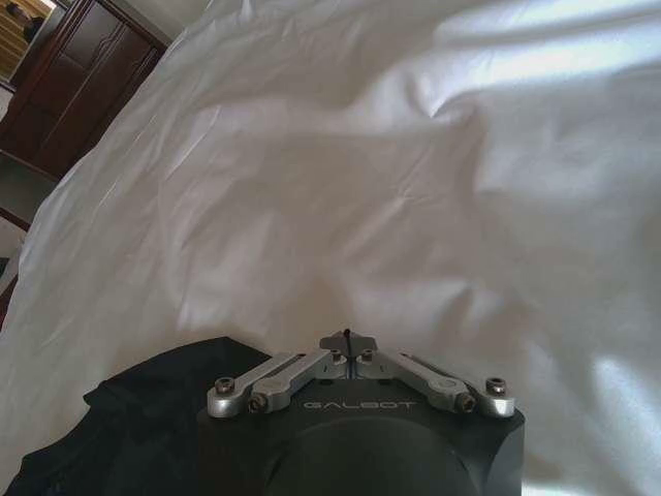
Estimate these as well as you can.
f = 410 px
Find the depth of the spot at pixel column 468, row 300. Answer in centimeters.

About 21.2 centimeters.

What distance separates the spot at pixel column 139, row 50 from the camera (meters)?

About 2.374 meters.

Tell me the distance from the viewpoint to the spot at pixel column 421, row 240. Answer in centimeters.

About 25.0 centimeters.

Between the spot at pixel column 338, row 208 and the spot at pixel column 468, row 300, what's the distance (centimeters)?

About 13.6 centimeters.

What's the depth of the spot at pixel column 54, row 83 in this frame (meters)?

About 2.333 meters.

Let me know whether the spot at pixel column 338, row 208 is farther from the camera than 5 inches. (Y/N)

Y.

